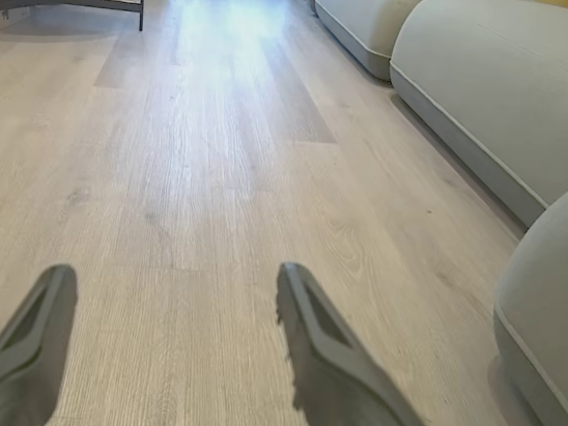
Q1. Let me know the depth of point x=0, y=100. Measure in m. Use a full sentence.
A1. Seen from the camera, point x=0, y=100 lies at a depth of 1.36 m.

Q2. How far off is point x=429, y=74 from whoever took this picture? Measure in m. Use a full sentence.
A2. Seen from the camera, point x=429, y=74 lies at a depth of 1.55 m.

Q3. In this picture, how far from the camera is point x=422, y=135? Measure in m. Use a full sentence.
A3. The distance from the camera to point x=422, y=135 comes out to 1.60 m.

Q4. Camera-to-point x=474, y=88 range? Measure in m. Tell me briefly.
A4. The photo places point x=474, y=88 at a depth of 1.34 m.

Q5. Is point x=273, y=362 out past 0.39 m from the camera? Write 1 for yes and 0 for no.
A5. 1

